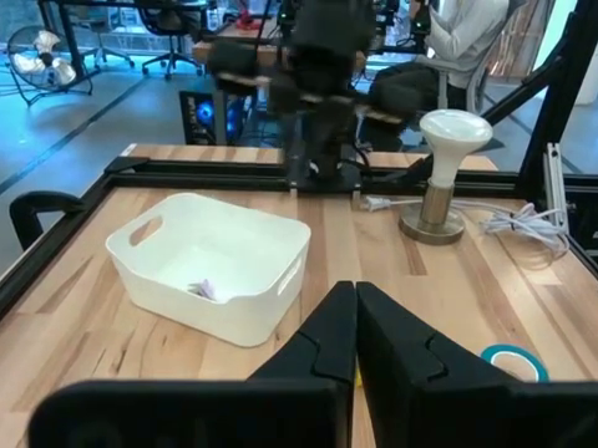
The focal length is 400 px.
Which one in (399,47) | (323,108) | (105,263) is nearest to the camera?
(323,108)

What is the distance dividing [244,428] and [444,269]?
53.8 centimetres

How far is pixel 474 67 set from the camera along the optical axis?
1.766 meters

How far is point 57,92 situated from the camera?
3.858m

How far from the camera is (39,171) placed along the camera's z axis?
2.612m

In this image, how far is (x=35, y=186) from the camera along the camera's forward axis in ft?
8.064

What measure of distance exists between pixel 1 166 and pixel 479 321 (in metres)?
3.103

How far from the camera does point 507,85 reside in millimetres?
4316

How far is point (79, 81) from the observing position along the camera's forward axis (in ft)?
13.034

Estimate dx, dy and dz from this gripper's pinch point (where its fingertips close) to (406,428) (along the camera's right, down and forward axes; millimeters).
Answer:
(2, 13, -45)

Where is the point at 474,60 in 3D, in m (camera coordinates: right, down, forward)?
(0.778, -0.727, 1.750)

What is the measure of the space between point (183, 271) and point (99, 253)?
12.8cm

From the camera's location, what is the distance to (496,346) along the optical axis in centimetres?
39.5

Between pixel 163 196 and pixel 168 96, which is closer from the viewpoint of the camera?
pixel 163 196

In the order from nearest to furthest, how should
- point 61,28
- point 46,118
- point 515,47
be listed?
point 46,118, point 61,28, point 515,47

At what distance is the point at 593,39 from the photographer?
55.3 cm

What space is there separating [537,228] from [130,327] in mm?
559

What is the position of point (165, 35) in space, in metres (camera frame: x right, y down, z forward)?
(-1.243, -1.759, 3.822)

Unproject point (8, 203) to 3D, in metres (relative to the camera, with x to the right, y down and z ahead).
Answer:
(-1.604, -0.113, 2.293)

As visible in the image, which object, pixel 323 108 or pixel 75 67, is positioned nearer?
pixel 323 108

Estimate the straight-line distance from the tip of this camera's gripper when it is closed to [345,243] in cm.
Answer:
47.5

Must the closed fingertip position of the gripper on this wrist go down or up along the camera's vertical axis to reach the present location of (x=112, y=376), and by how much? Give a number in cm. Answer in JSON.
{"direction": "down", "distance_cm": 12.5}

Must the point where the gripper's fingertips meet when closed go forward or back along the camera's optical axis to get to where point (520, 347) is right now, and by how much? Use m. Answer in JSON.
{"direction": "forward", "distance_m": 0.282}

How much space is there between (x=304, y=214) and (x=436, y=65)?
1.491m

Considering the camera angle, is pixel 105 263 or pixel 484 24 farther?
pixel 484 24

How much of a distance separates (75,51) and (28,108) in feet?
2.430

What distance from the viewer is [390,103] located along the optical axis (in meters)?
0.360
